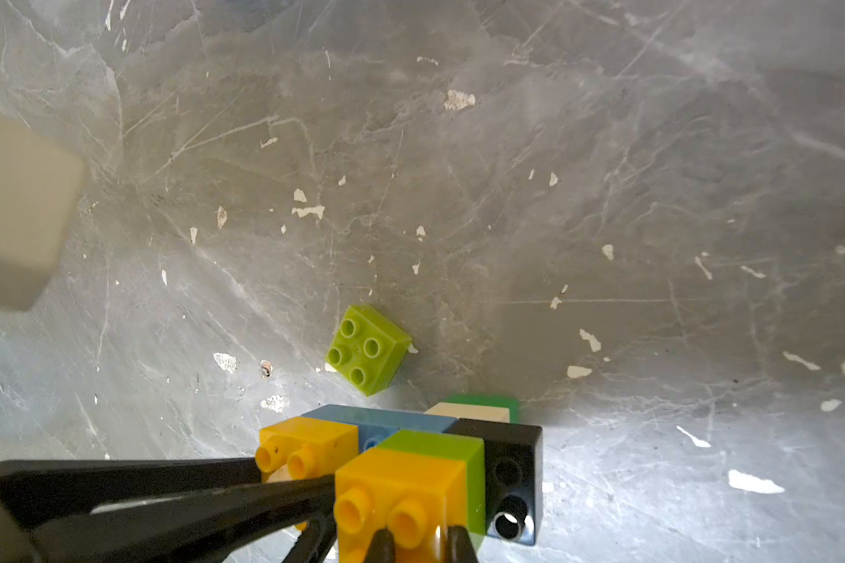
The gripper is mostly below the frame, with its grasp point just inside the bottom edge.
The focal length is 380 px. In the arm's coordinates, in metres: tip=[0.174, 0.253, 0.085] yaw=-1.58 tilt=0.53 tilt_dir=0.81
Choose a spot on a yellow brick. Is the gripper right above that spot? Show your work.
Yellow brick: pixel (399, 491)
Spot straight below the gripper: (418, 547)
Offset right in the picture ≈ 0.000 m
Offset up in the picture ≈ 0.018 m
Picture right, in the arm's axes = (cos(yaw), sin(yaw)) = (cos(-1.58), sin(-1.58)) = (-0.009, -1.000)
Picture up, in the arm's axes = (-sin(yaw), cos(yaw)) = (1.000, -0.009)
Move = offset right · picture right + offset up · picture up = 0.000 · (-0.009, -1.000) + 0.018 · (1.000, -0.009) = (0.018, 0.000) m
New position = tip + move = (0.174, 0.253) + (0.018, 0.000) = (0.192, 0.253) m
Length of the move = √(0.018² + 0.000²) = 0.018 m
Lined up (within 0.02 m)? 0.018 < 0.02, so yes
